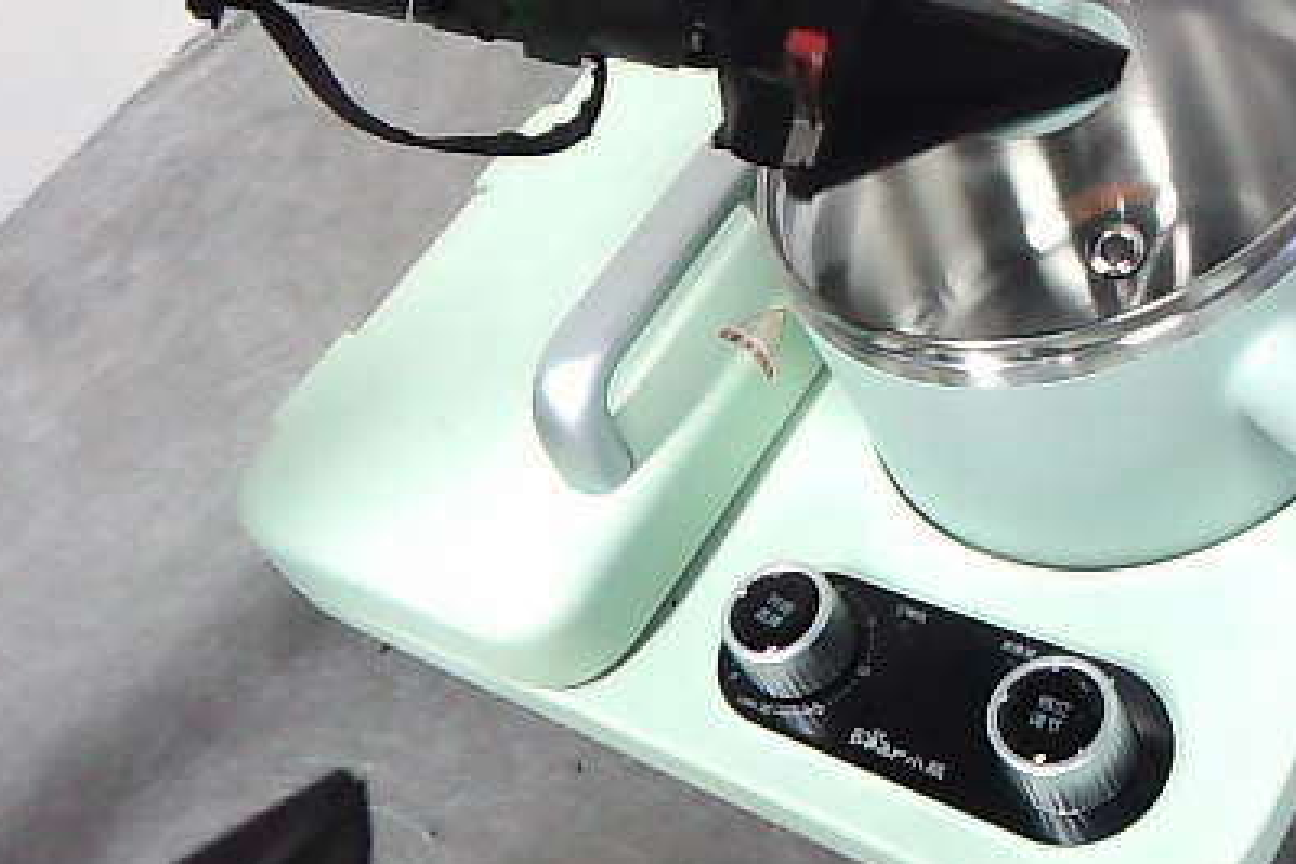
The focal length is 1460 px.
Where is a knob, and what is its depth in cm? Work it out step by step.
Location: (790, 631)
Edges: (743, 584), (837, 678)
Span in the image = √((837 - 743)² + (678 - 584)²) = 133 px
True span ≈ 3.8 cm
Distance from the camera = focal length × true span / span in the image = 1460 × 3.8 / 133 = 41.7 cm
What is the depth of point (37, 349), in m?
0.760
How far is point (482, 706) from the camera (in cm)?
51.2
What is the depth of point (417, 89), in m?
0.790
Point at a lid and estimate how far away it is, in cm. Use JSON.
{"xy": [1044, 248], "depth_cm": 39.8}
